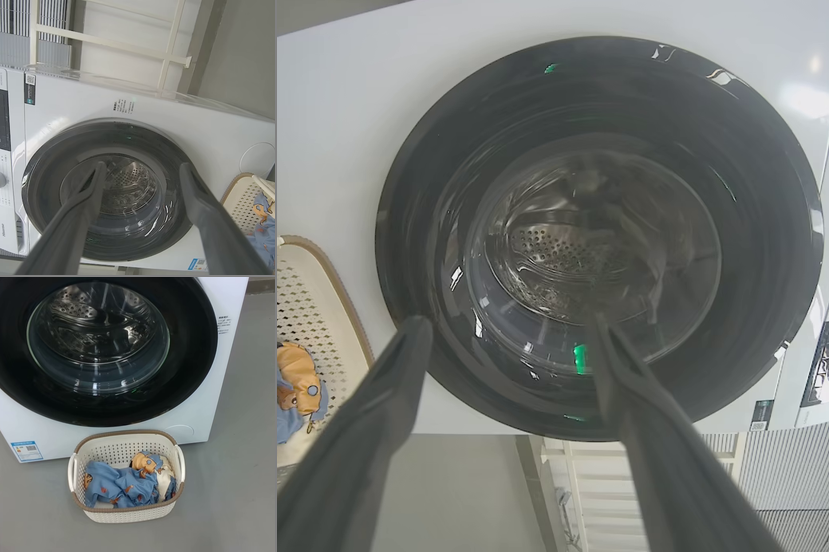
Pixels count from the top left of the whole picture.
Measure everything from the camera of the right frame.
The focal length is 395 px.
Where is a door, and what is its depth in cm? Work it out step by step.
Location: (424, 216)
Edge pixels: (382, 287), (813, 187)
Size in pixels = sqrt((813 - 382)**2 + (287 - 187)**2) = 442 px
Physical size ~ 44.8 cm
Depth = focal length * physical size / size in pixels = 395 * 44.8 / 442 = 40.0 cm
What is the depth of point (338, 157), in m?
0.42
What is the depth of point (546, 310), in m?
0.54
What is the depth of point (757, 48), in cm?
32.8
